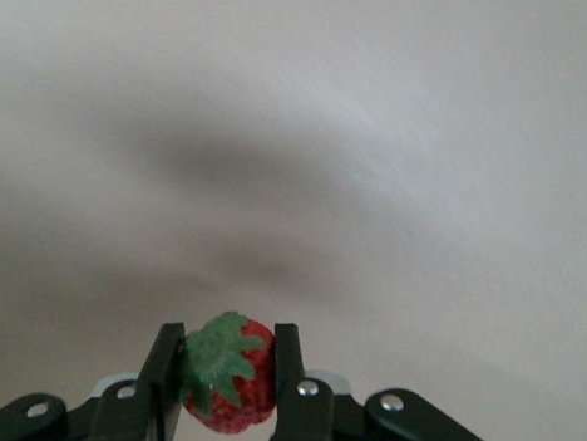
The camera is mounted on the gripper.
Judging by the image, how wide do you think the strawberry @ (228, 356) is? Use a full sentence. For the strawberry @ (228, 356), the width is 2.7 cm.
